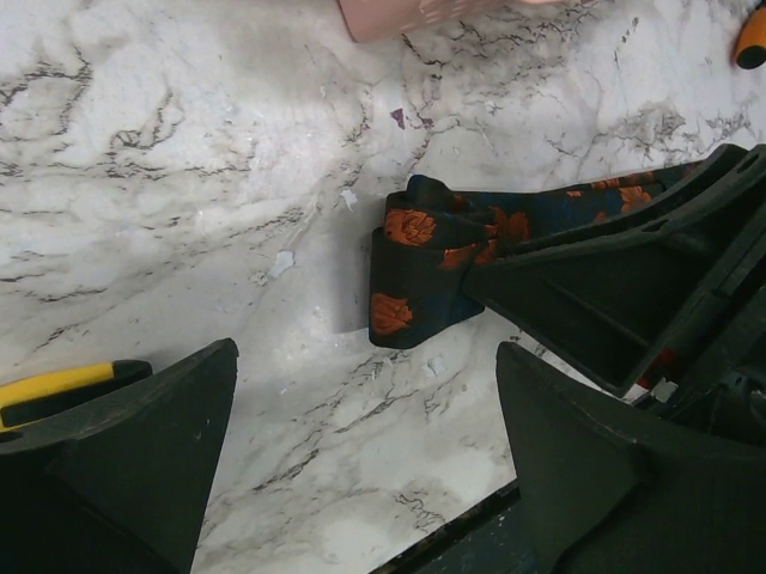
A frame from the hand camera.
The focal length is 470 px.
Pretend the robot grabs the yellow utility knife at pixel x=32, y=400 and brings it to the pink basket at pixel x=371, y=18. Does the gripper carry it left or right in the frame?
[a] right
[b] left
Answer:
[a] right
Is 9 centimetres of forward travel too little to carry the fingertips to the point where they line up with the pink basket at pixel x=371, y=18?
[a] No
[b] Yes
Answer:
[b] Yes
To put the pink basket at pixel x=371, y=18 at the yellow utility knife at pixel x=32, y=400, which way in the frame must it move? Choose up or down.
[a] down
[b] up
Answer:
[a] down
